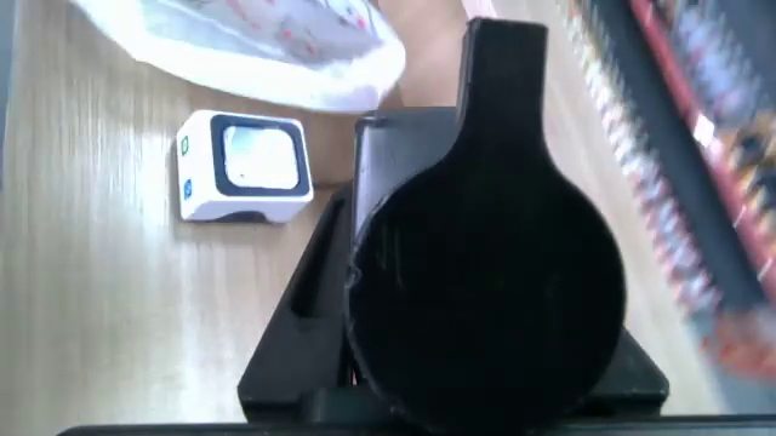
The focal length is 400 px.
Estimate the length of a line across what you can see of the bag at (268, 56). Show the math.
Real size ~ 29.7 cm
Opposite edges: (132, 56), (404, 56)
Size in the image = 404 - 132 = 272 px
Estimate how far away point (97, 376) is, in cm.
29.8
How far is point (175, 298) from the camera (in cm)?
35.0
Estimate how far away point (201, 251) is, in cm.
37.9
